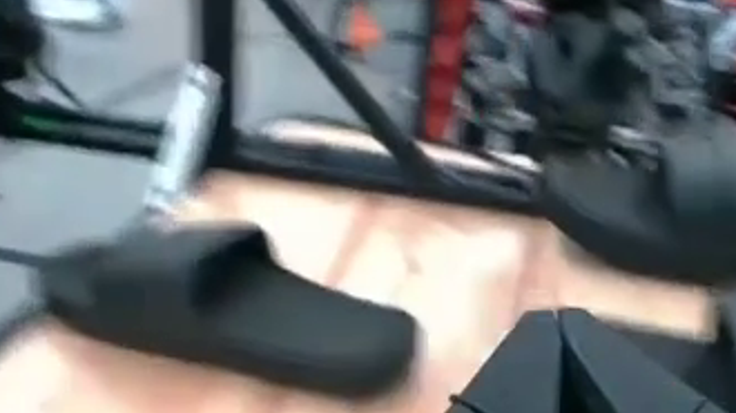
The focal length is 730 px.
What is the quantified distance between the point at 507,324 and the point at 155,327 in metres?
0.250

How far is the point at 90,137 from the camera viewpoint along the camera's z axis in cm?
84.6

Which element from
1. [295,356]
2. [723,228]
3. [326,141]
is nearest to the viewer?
[723,228]

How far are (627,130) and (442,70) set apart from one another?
2.316 meters

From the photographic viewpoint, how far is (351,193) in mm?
765

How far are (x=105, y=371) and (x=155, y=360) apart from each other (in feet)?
0.096

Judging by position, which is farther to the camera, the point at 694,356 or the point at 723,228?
the point at 723,228

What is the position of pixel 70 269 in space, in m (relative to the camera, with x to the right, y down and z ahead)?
(-0.202, 0.044, 0.533)

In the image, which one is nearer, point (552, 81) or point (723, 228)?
point (723, 228)

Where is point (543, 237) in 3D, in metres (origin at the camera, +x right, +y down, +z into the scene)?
(0.173, 0.031, 0.693)

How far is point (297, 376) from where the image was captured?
0.465m

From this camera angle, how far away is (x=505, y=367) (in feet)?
0.265

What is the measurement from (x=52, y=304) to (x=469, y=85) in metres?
2.204

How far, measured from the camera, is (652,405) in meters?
0.069

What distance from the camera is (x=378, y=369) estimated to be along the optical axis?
46.0cm

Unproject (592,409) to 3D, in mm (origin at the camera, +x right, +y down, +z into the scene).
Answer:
(25, 22, 76)

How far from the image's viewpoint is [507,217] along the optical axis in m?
0.733

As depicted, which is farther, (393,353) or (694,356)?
(393,353)

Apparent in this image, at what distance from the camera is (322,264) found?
625 millimetres

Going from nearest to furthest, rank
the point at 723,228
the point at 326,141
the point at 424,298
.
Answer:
1. the point at 723,228
2. the point at 424,298
3. the point at 326,141

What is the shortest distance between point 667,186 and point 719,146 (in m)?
0.038

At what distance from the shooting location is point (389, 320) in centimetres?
50.1

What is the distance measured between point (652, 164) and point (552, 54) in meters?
0.164
